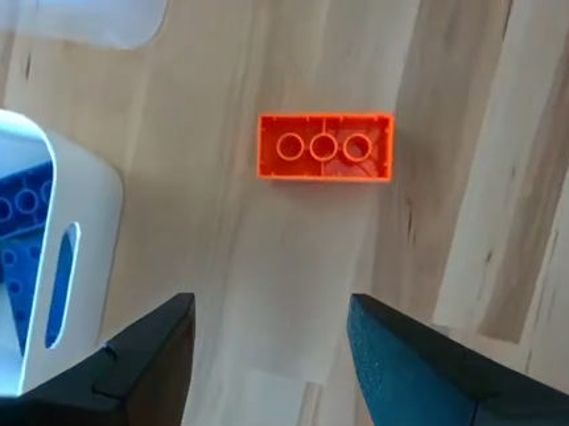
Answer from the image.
Q: Tallying items from right to left across the image, does the blue brick at column 8, row 202 get tallied before the orange block at column 317, row 147?
A: no
Q: Which direction, right or left, would the blue brick at column 8, row 202 need to go to end up on the other side of the orange block at column 317, row 147 as seen by the camera?
A: right
